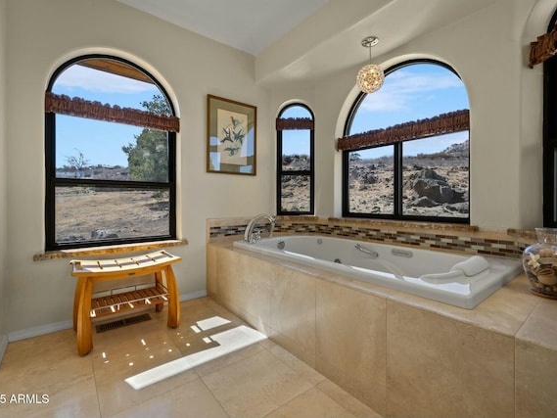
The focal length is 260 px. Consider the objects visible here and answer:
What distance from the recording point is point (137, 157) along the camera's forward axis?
2506 millimetres

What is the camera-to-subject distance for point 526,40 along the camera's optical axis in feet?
5.44

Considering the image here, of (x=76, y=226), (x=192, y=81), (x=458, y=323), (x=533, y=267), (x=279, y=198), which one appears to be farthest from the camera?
(x=279, y=198)

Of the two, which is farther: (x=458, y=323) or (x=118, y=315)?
(x=118, y=315)

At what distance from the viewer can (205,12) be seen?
2394mm

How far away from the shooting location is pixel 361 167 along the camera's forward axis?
2.91 metres

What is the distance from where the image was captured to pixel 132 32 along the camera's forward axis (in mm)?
2355

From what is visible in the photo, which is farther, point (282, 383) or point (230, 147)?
point (230, 147)

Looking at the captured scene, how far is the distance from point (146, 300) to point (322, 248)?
5.66 feet

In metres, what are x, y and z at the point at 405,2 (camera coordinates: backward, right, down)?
(-1.76, 0.89, -1.44)

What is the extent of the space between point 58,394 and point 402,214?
2799mm

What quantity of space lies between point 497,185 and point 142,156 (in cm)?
300

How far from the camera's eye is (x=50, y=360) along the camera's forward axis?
1.69 m

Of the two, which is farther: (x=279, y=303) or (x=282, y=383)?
(x=279, y=303)

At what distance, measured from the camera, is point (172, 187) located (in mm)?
2662

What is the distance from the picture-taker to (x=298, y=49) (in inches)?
98.9

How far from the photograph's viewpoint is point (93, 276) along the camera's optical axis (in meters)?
1.80

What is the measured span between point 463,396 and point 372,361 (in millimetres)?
373

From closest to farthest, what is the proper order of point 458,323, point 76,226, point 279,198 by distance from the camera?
point 458,323 → point 76,226 → point 279,198

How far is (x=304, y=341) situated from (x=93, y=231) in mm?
1993

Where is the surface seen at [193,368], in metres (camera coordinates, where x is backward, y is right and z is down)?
(-1.58, -0.50, 0.95)

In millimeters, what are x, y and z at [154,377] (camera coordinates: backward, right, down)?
(-1509, -702, 957)

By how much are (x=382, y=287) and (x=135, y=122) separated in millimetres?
2394
